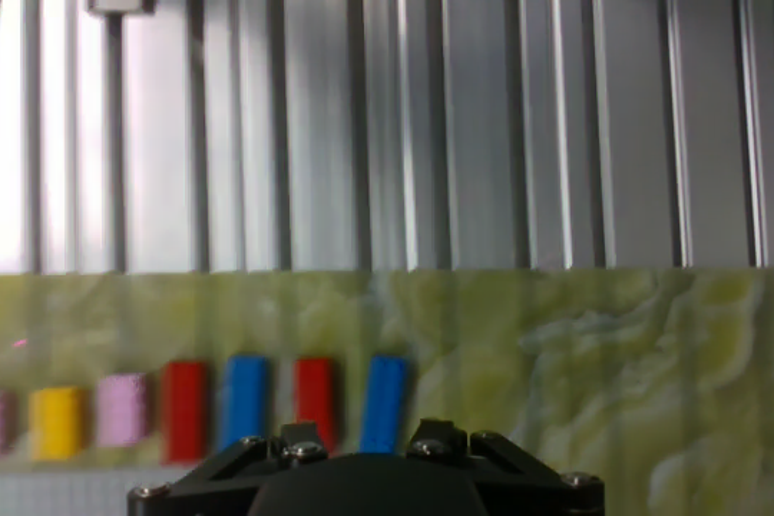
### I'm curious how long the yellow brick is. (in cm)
About 3.2 centimeters.

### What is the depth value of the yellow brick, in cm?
About 29.9 centimeters.

